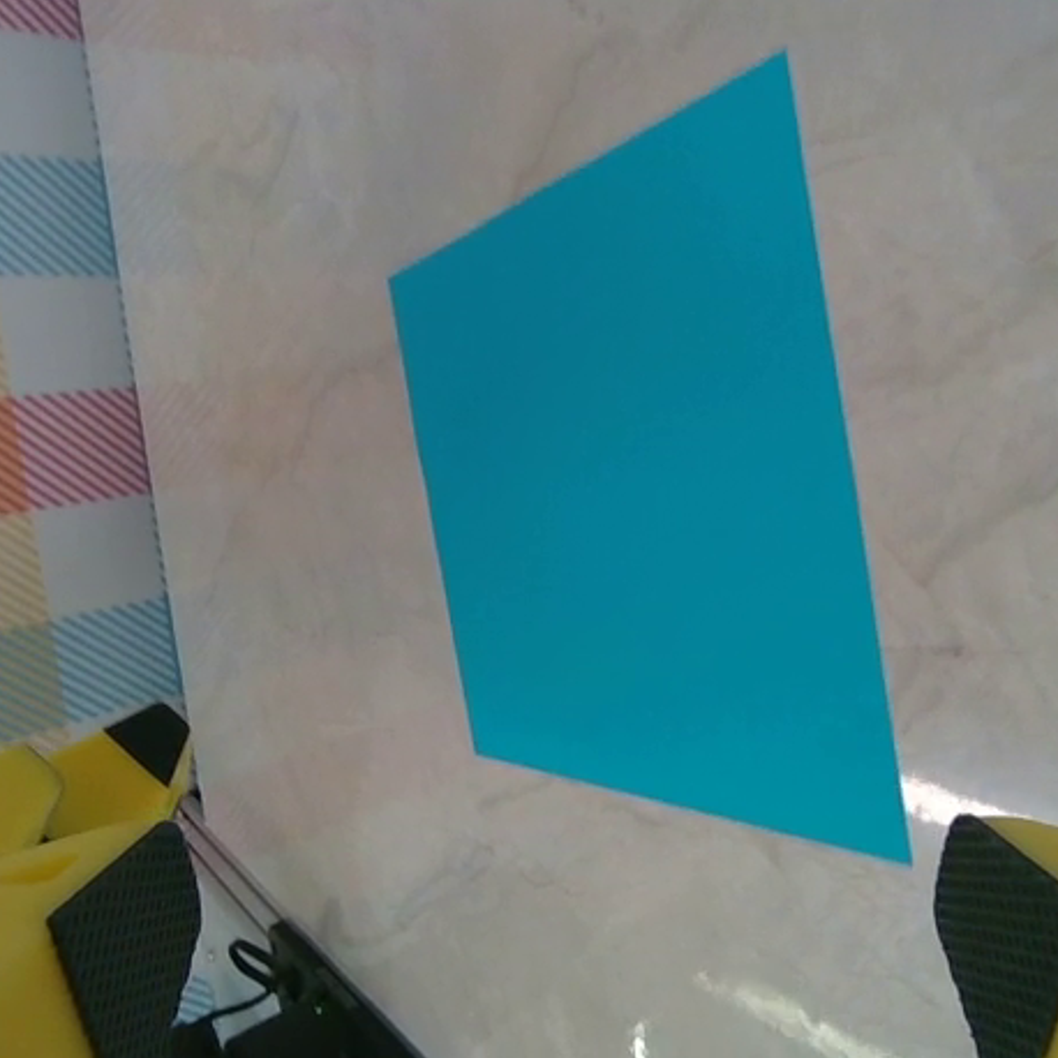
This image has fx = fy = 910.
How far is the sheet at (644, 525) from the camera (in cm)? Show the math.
Actual span ≈ 19.5 cm
Edges: (587, 164), (690, 809)
Apparent span = √((690 - 587)² + (809 - 164)²) = 653 px
Distance from the camera = focal length × actual span / apparent span = 910 × 19.5 / 653 = 27.2 cm
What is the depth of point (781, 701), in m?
0.242
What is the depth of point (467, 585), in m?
0.356
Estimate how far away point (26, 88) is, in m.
0.664
